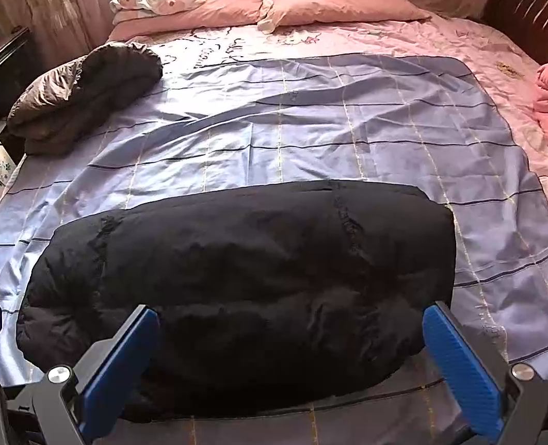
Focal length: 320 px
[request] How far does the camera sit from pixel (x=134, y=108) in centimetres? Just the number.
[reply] 75.5
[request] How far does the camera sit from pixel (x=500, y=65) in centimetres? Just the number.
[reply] 87.0
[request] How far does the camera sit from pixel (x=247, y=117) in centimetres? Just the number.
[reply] 70.0
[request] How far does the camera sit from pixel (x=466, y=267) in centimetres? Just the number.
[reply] 45.4
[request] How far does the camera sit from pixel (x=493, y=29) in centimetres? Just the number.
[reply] 112.4
